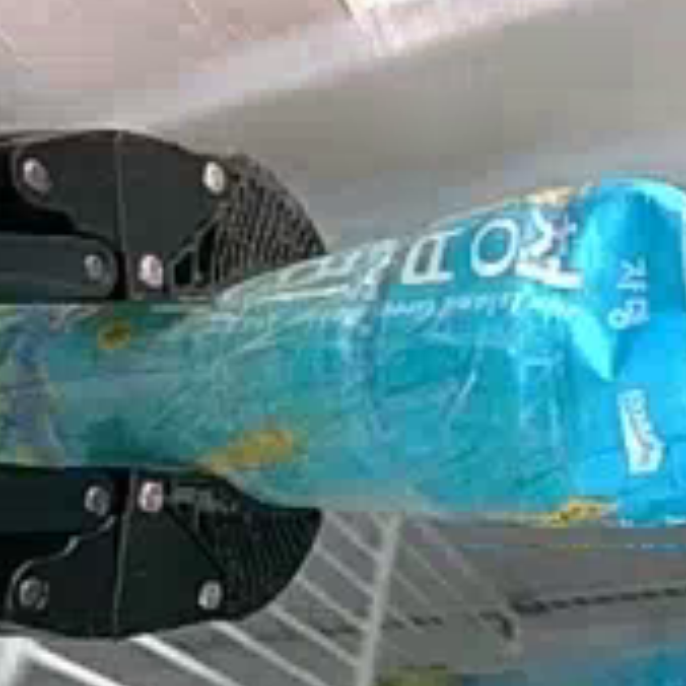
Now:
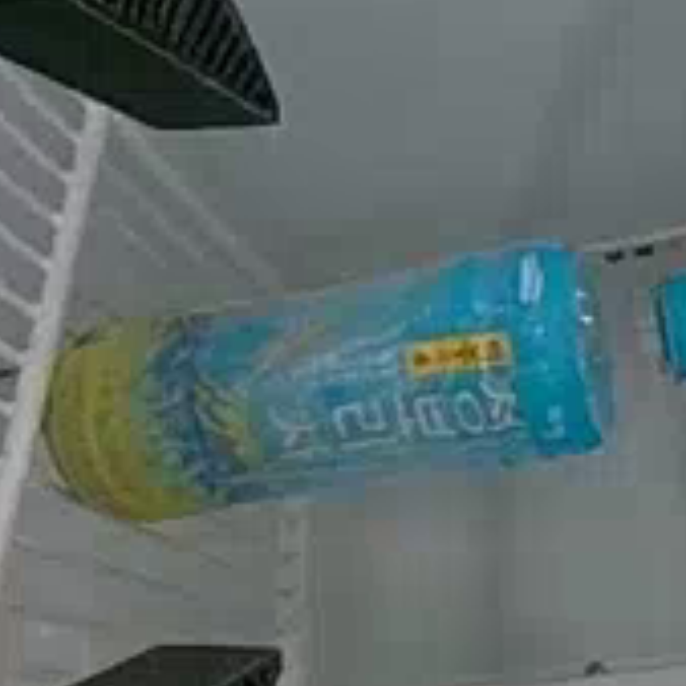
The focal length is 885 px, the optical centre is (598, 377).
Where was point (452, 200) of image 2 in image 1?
[636, 543]
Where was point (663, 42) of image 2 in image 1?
out of view
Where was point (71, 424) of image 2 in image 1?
out of view
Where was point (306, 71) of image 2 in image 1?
hidden
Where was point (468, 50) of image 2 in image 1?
hidden
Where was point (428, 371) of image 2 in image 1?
out of view
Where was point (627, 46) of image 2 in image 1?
out of view
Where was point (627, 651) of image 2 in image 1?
out of view
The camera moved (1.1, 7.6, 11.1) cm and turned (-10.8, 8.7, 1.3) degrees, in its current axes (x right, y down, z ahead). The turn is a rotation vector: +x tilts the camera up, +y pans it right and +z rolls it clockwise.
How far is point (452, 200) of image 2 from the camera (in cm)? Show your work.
Same point in image 1: (636, 543)
Lens distortion: small
Without the rotation = (636, 543) rotated by (10.8, -8.7, -1.3) degrees = (503, 375)
Disparity in y = 375 − 200 = 175 px
Pixels from centre = 375 − 377 = -2 px
Depth = (focal length × move down − pixels from centre × move ahead) ÷ disparity = (885 × 7.6 − (-2) × 11.1) ÷ 175 = (6726 − (-22.2)) ÷ 175 = 6748.2 ÷ 175 = 38.6 cm
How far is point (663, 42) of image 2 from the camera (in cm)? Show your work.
Same point in image 1: out of view, so can't triangulate
Estimated depth ≈ 31.7 cm
